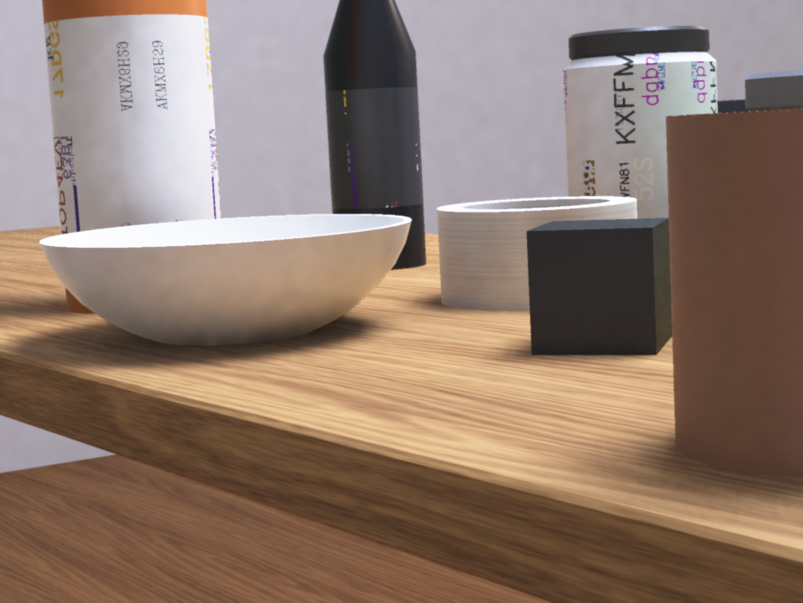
Depth of the cube at pixel (600, 286) from the viewer? -> about 54.6 cm
Give the 3D distance separating pixel (666, 422) and the cube at pixel (600, 286). -> about 12.9 cm
What is the depth value of the bowl at pixel (228, 274)? -> about 58.2 cm
From this vantage point, how far off is pixel (455, 197)? -> about 430.4 cm
What depth would a depth sensor at the camera report for pixel (87, 499)? -> about 338.4 cm
how far is pixel (701, 337) from pixel (87, 499) in real life -> about 315.8 cm
Could you tell me how far apart pixel (230, 235) and the bowl at pixel (228, 274) really are? -> about 15.8 cm
Which has more distance from the camera: pixel (666, 422) or pixel (230, 235)? -> pixel (230, 235)
